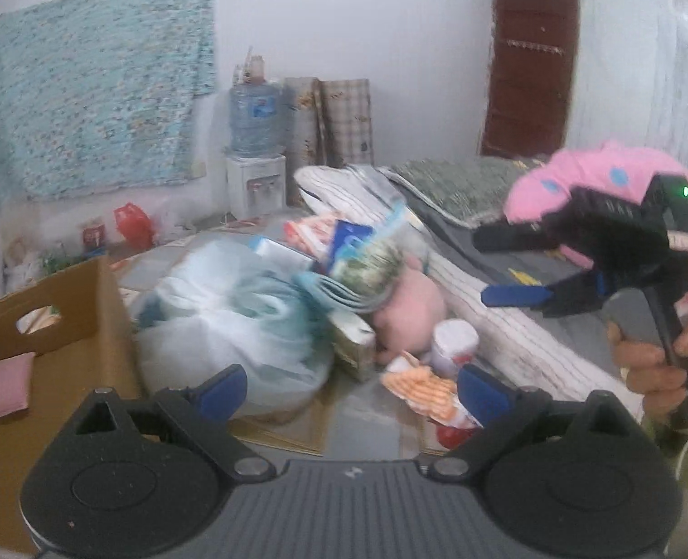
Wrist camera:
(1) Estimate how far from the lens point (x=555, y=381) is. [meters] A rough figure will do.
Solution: Around 0.30m.
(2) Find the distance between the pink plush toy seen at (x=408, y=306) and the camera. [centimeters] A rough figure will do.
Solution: Estimated at 35cm.
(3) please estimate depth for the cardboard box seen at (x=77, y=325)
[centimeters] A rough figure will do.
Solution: The cardboard box seen at (x=77, y=325) sits about 36cm away.
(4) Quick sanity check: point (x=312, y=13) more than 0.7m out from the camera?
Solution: Yes
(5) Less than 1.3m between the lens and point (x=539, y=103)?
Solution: No
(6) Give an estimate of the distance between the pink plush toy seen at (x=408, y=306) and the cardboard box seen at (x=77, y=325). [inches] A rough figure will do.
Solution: My estimate is 17in.
